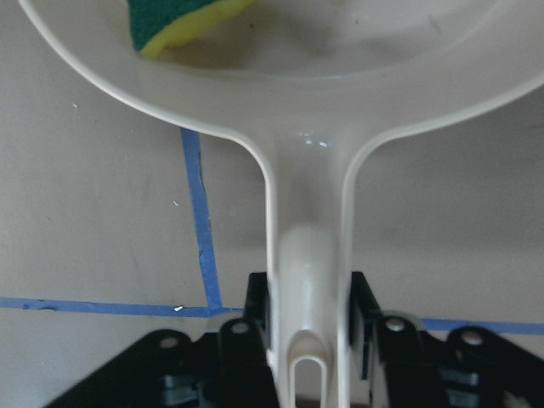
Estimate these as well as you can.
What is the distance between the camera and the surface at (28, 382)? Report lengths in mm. 336 mm
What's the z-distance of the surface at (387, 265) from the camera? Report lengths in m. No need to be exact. 0.25 m
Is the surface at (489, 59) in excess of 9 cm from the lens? Yes
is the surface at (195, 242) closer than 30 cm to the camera Yes
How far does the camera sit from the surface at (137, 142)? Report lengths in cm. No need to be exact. 22 cm
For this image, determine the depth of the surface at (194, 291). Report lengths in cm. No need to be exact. 27 cm
